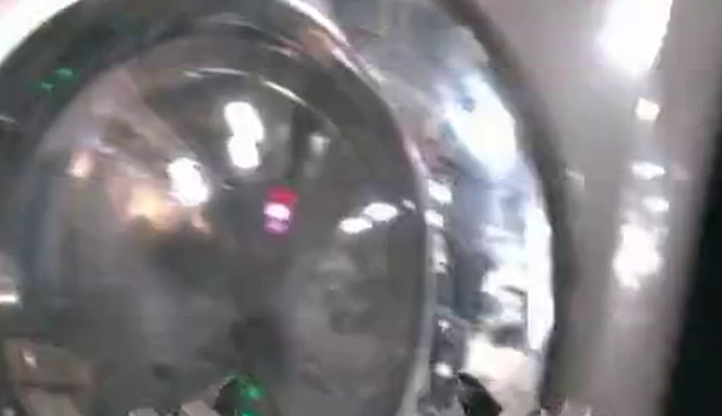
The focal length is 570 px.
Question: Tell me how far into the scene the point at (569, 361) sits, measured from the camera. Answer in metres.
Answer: 0.326 m.

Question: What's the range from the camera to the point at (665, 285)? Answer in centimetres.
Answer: 33.9 cm.

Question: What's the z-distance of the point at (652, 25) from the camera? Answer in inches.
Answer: 13.6 in.

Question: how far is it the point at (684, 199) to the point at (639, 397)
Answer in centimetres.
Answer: 11.7 cm.

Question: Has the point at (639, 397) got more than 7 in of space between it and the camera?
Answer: Yes.

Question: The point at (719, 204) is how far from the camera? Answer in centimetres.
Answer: 34.2 cm.

